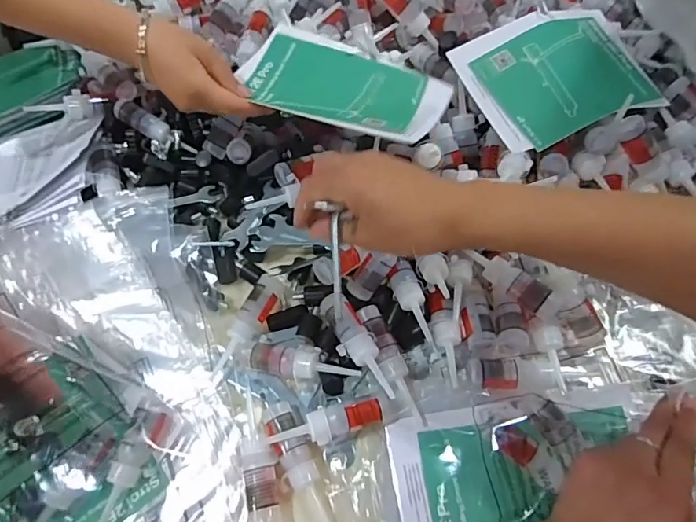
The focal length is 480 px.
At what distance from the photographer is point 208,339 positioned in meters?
0.457

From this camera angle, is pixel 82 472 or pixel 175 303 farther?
pixel 175 303

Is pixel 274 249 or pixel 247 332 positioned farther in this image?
pixel 274 249

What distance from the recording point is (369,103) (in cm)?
49.4

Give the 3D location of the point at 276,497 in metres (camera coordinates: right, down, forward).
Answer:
(-0.058, 0.190, 0.383)

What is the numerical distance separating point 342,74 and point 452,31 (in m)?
0.152

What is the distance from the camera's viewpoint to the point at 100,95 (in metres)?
0.590

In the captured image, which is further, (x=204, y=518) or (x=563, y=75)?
(x=563, y=75)

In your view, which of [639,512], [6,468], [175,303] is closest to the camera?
[639,512]

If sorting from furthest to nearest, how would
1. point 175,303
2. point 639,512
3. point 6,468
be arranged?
point 175,303 > point 6,468 > point 639,512

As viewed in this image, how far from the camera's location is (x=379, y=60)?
1.727 ft

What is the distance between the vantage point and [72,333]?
0.464 meters

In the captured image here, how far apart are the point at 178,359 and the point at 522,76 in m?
0.437

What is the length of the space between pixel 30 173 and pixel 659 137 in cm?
69.7

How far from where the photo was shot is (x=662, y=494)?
12.93 inches

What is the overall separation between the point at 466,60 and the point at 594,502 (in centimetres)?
42.2

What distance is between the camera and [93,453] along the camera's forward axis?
39.4cm

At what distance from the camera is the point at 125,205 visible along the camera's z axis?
0.507m

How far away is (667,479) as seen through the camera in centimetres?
33.1

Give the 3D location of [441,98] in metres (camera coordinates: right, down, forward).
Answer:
(0.097, -0.167, 0.505)

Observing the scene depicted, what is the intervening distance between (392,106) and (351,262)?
0.556 ft

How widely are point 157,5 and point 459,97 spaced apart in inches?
14.35

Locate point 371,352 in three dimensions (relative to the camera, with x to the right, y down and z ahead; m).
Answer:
(0.020, 0.078, 0.409)
